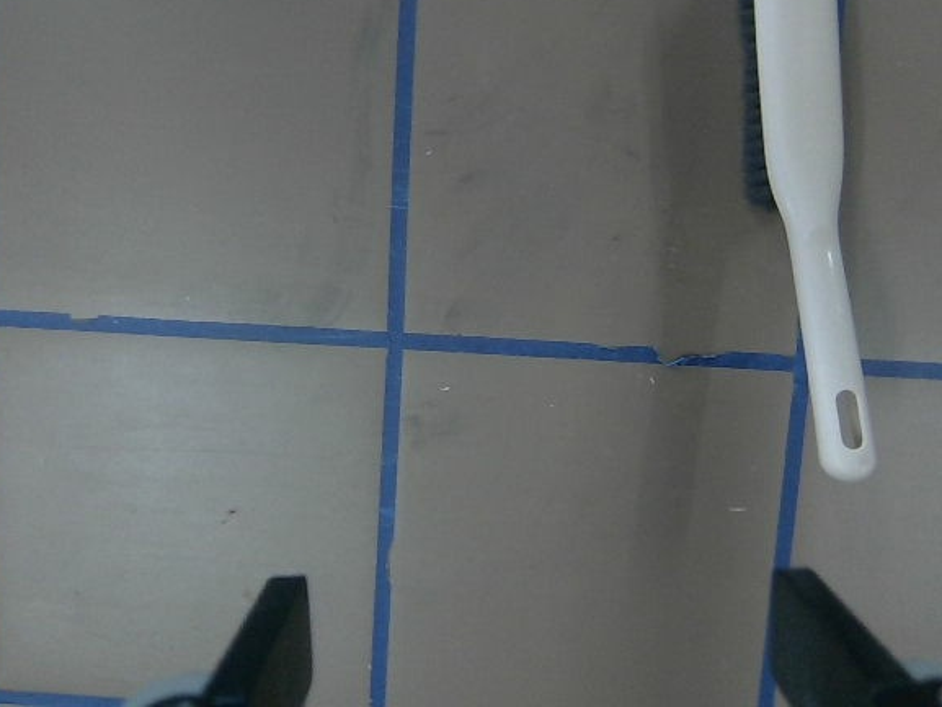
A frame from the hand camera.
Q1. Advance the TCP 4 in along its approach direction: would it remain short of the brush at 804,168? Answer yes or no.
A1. yes

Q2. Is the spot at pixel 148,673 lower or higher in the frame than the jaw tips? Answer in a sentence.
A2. The spot at pixel 148,673 is lower in the frame.

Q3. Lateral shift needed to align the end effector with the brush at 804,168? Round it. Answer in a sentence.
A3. I need to move sideways to line up with the brush at 804,168, and the move is 0.15 m right.

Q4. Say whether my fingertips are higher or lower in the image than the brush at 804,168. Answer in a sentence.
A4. The fingertips are lower in the image.

